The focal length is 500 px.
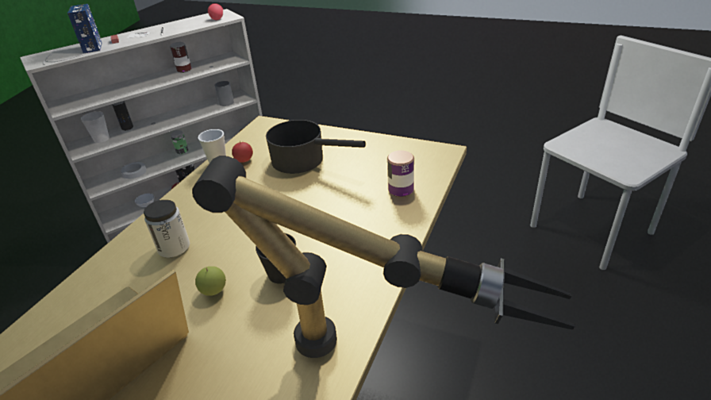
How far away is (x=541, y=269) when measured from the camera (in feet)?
7.340

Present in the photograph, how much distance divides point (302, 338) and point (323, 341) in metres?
0.042

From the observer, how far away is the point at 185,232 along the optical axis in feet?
4.061

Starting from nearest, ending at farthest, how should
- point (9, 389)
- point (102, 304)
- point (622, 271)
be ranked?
point (9, 389) → point (102, 304) → point (622, 271)

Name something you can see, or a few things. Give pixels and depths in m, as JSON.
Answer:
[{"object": "laptop", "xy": [101, 347], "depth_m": 0.832}, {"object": "cup", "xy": [213, 144], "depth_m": 1.506}, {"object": "jar", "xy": [166, 228], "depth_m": 1.179}, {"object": "pot", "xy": [302, 153], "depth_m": 1.474}]

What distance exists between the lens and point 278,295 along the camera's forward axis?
1.112m

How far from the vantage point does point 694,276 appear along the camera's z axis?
2.148 m

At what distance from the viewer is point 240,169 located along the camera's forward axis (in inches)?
31.63

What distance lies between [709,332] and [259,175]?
1796mm

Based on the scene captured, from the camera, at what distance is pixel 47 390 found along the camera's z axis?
0.779 m

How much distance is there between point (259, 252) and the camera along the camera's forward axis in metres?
1.128

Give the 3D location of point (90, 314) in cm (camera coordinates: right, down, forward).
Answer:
(-57.6, 24.9, 108.4)

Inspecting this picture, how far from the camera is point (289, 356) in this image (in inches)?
38.57

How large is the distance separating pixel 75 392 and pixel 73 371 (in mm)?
59

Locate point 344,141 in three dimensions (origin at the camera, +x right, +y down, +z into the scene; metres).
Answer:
(-0.031, -0.166, 1.422)

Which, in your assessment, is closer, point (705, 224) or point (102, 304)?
point (102, 304)

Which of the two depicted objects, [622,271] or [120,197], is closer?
[622,271]

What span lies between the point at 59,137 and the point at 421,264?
1776mm
